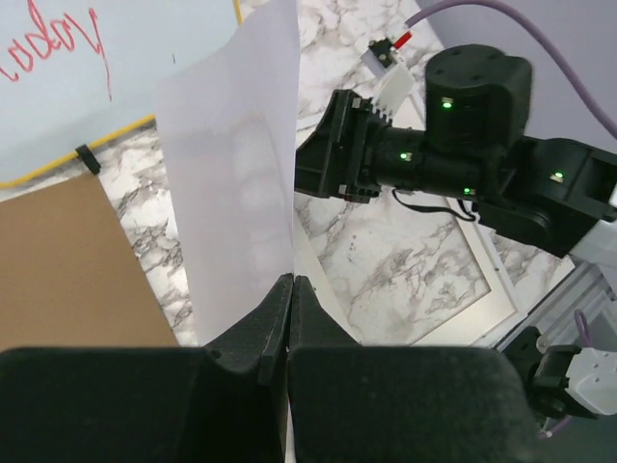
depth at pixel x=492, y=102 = 0.252 m
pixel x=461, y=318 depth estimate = 0.598 m
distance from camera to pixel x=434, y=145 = 0.305 m
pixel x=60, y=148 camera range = 0.424 m
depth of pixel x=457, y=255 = 0.624 m
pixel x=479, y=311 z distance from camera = 0.613 m
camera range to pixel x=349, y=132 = 0.346 m
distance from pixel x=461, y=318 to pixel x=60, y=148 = 0.598 m
